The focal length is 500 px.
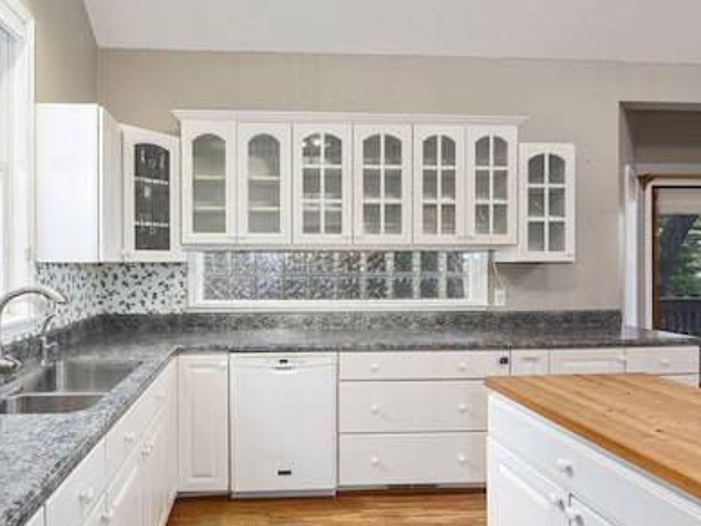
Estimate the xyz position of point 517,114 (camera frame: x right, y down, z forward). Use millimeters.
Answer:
(1114, -1018, 3623)

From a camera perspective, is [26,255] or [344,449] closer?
[26,255]

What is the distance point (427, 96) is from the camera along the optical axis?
138 inches

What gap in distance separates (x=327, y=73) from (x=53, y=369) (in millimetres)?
2452

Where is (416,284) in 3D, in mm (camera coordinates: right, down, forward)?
(431, 148, 3593)

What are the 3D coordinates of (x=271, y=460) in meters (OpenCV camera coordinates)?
(-0.44, 1.07, 2.74)

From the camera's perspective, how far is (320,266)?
345cm

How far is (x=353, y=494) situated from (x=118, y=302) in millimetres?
1854

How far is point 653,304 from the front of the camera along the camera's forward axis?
453 cm

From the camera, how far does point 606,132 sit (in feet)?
12.2

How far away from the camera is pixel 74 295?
104 inches

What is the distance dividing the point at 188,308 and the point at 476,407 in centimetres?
184

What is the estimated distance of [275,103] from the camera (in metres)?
3.30

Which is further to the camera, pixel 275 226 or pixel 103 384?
pixel 275 226

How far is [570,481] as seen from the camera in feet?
4.87

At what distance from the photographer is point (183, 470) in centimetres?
263

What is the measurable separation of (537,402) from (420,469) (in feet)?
4.81

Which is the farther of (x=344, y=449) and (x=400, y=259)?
(x=400, y=259)

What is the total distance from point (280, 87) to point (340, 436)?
222 cm

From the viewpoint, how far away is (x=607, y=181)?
147 inches

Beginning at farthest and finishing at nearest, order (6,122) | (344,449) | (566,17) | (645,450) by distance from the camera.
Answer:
1. (566,17)
2. (344,449)
3. (6,122)
4. (645,450)

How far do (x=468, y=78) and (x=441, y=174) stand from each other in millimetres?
836

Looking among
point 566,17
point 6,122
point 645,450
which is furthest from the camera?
point 566,17
